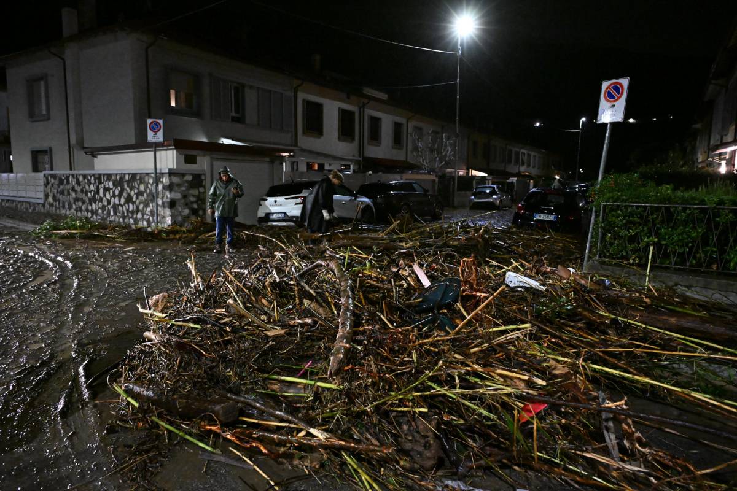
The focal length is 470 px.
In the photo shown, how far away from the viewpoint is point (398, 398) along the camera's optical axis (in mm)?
3197

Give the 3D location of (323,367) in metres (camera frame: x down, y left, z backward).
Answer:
(0.95, 0.35, -3.63)

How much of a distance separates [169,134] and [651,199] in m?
16.1

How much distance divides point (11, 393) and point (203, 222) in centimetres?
977

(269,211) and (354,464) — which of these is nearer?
(354,464)

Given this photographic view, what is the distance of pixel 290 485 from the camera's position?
107 inches

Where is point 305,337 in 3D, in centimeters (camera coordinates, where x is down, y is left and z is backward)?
(82, 56, -415)

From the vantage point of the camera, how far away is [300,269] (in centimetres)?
541

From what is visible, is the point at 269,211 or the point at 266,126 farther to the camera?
the point at 266,126

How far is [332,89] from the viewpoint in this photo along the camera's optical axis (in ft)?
82.6

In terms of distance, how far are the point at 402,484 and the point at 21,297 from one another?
6.48 m

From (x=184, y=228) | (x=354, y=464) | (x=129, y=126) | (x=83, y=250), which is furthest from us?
(x=129, y=126)

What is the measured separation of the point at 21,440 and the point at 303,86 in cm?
2233

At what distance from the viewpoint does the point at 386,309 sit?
440 centimetres

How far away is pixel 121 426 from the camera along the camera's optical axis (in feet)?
10.9

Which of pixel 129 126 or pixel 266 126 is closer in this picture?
pixel 129 126

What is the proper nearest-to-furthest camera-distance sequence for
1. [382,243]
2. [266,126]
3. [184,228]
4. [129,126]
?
[382,243], [184,228], [129,126], [266,126]

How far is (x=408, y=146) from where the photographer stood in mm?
33469

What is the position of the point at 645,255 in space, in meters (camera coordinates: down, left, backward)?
(0.14, -4.00, -6.73)

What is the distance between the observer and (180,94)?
59.7 ft

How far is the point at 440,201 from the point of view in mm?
19484

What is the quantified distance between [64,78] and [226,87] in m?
6.28

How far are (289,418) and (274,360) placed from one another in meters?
0.85
